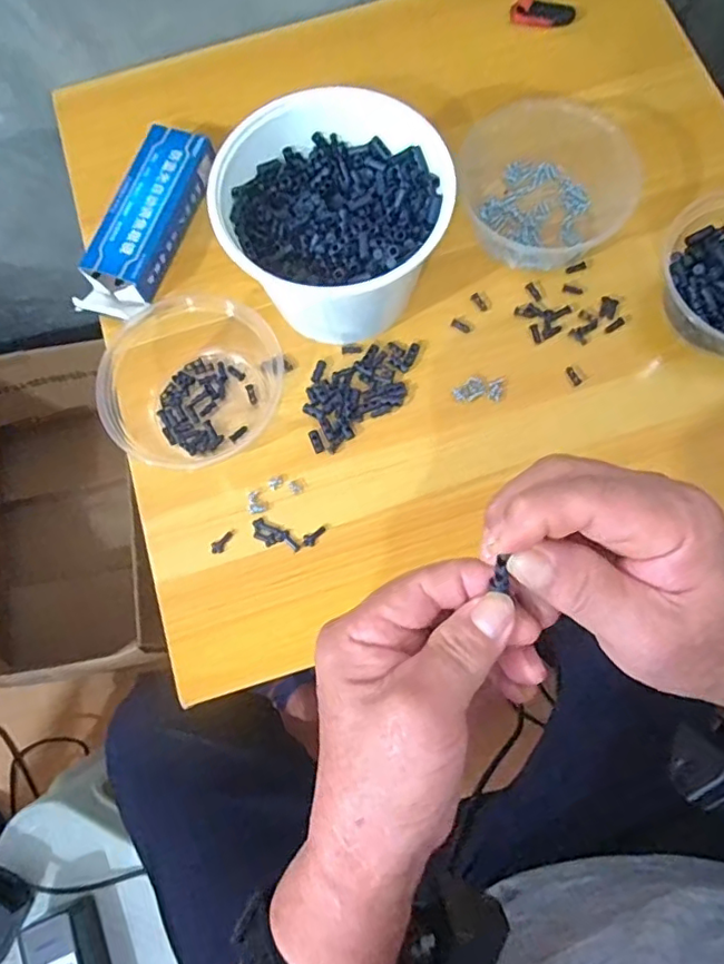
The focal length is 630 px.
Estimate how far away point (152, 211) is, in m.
0.523
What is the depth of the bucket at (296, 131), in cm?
48.2
